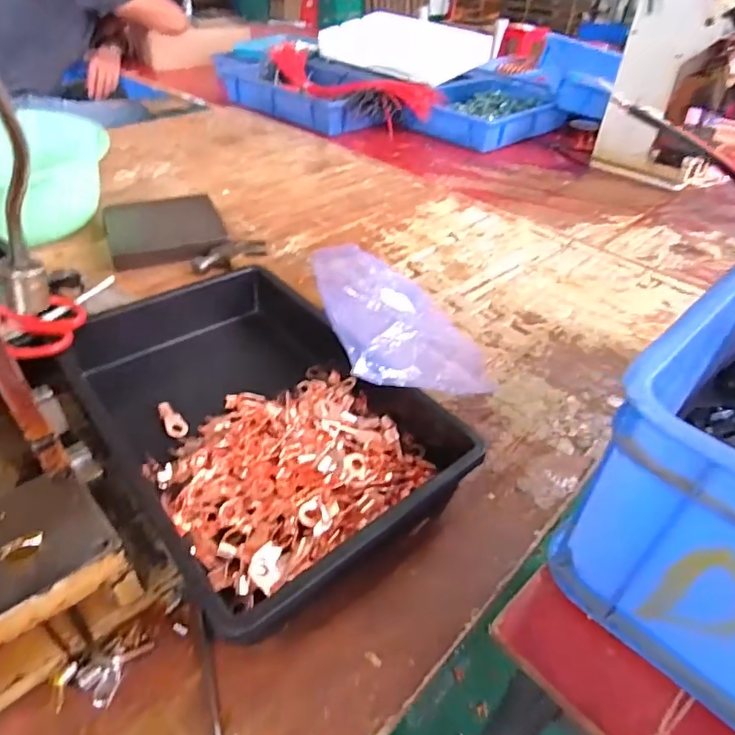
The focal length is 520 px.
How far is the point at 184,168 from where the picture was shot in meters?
1.003

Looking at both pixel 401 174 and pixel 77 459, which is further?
pixel 401 174

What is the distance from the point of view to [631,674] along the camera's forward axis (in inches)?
14.57

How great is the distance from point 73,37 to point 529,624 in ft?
6.507

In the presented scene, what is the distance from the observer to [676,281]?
79.2 cm

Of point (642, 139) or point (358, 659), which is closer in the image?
point (358, 659)

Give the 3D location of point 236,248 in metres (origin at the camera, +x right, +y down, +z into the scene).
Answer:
(-0.185, -0.169, 0.739)

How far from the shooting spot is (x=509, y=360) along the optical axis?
61.4cm

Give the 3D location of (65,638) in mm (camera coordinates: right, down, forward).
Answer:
(-199, 179, 344)

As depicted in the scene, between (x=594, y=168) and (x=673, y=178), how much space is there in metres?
0.167

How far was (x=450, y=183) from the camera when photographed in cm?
104.5

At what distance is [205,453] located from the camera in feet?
1.480

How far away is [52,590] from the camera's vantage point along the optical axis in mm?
303

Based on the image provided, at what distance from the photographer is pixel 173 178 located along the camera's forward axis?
97.2cm

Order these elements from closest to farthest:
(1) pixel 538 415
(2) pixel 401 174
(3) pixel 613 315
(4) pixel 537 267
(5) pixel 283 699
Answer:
1. (5) pixel 283 699
2. (1) pixel 538 415
3. (3) pixel 613 315
4. (4) pixel 537 267
5. (2) pixel 401 174

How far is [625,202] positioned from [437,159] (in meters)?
0.413

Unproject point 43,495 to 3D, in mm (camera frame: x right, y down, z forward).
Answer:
(-216, 85, 348)

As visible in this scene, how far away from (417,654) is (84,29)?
1.961m

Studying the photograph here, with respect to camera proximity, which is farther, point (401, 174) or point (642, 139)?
point (642, 139)

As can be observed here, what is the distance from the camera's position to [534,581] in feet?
1.366

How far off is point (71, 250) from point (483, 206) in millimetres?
680

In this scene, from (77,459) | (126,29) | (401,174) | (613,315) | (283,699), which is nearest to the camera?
(283,699)

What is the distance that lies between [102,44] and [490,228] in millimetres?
1491
